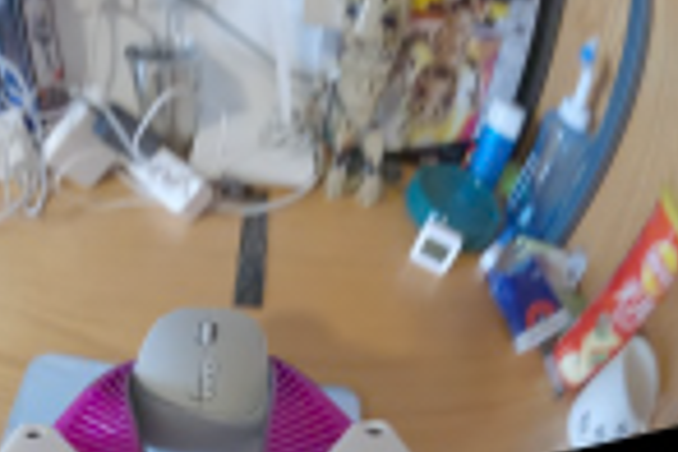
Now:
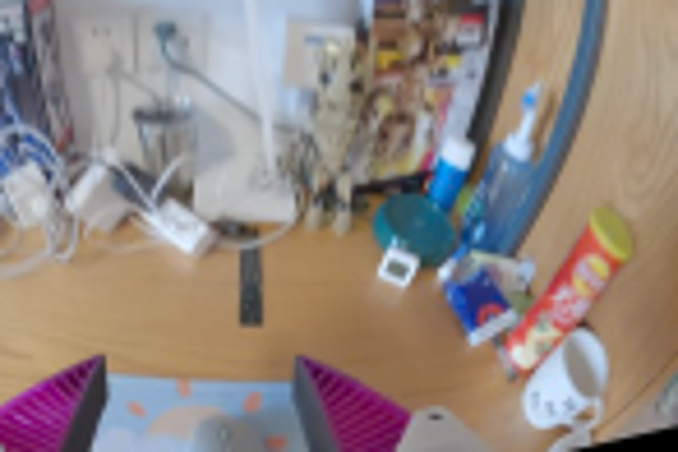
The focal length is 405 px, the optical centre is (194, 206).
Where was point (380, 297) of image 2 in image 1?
[412, 284]
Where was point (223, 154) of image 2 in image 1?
[234, 107]
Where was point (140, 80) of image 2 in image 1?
[139, 18]
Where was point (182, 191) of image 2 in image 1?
[181, 144]
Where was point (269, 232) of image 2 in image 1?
[280, 197]
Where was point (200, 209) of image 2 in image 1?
[198, 165]
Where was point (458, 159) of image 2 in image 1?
[506, 125]
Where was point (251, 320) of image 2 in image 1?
[249, 300]
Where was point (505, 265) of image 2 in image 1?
[555, 256]
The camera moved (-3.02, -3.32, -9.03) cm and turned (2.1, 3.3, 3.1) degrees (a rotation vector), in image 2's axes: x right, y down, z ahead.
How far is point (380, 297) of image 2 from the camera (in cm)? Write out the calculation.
Match in image 1: (412, 284)
Lens distortion: too large to triangulate
Depth by eye: about 44.2 cm
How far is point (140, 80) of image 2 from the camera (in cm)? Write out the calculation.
Match in image 1: (139, 18)
Lens distortion: too large to triangulate
Depth by eye: about 54.8 cm
